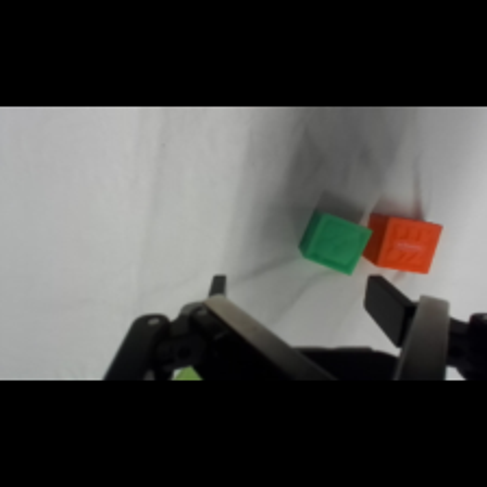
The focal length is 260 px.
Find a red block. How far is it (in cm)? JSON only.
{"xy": [398, 244], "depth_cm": 28.8}
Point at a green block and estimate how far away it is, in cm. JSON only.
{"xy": [338, 244], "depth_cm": 30.5}
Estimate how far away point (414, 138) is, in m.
0.307
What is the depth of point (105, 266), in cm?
36.9
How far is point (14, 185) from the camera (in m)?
0.355
